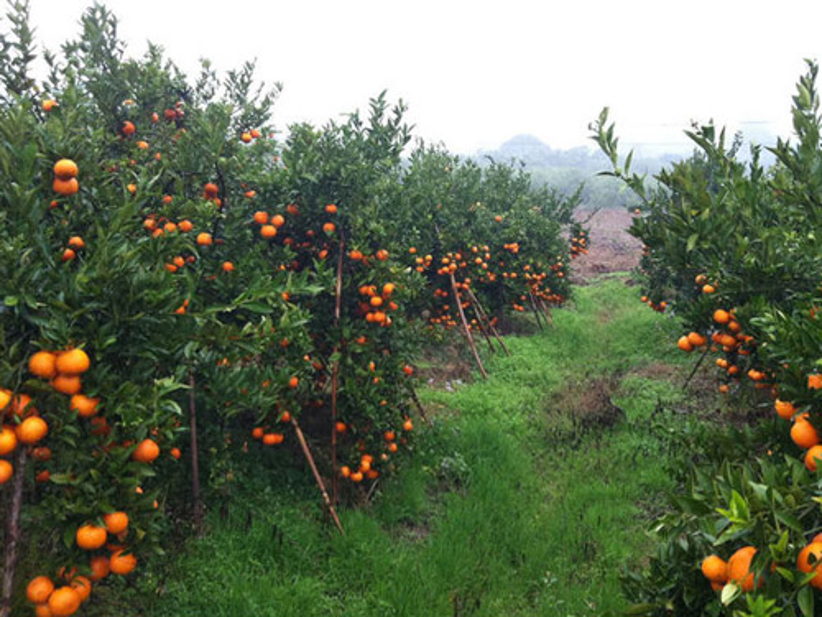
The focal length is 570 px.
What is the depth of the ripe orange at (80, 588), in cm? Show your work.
Edge pixels: (74, 578), (88, 599)
Real size ~ 9.7 cm
Size in the image = sqrt((88 - 74)**2 + (599 - 578)**2) = 25 px
Depth = focal length * real size / size in the image = 570 * 9.7 / 25 = 221.2 cm
